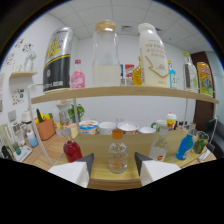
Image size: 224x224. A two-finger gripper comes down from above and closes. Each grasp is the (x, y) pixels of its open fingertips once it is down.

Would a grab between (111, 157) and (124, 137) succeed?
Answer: Yes

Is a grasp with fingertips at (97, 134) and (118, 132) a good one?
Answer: No

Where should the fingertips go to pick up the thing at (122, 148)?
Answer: [[105, 148], [129, 145]]

